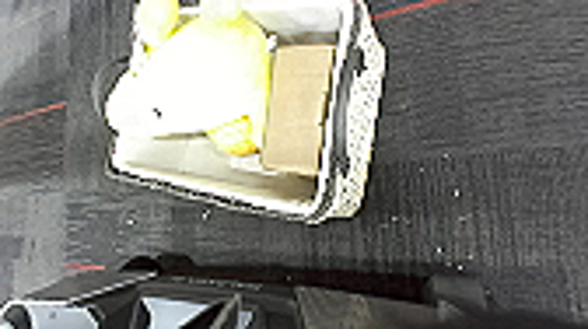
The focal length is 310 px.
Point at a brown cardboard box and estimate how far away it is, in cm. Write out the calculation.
Position in the image: (302, 64)
Endpoints: (289, 168), (305, 47)
Apparent size = √((305 − 289)² + (168 − 47)²) = 122 px
Physical size ≈ 15.8 cm
Distance from the camera = focal length × physical size / apparent size = 310 × 15.8 / 122 = 40.1 cm
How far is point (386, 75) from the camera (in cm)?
50.2
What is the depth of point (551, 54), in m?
0.41
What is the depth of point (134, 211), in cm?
71.8
